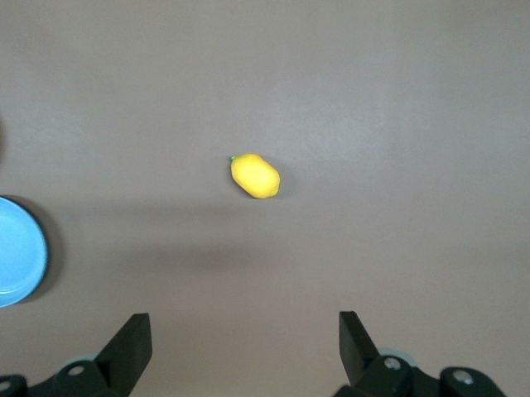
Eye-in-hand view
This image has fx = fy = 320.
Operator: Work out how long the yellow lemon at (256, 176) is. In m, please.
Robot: 0.095 m, roughly.
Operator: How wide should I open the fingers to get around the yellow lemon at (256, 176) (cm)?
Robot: Approximately 5.7 cm.
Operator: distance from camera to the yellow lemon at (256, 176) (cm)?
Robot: I'd estimate 49.0 cm.
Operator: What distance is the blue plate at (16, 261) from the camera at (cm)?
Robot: It's 55.2 cm away.
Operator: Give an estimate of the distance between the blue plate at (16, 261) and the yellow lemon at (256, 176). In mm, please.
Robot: Looks like 447 mm.
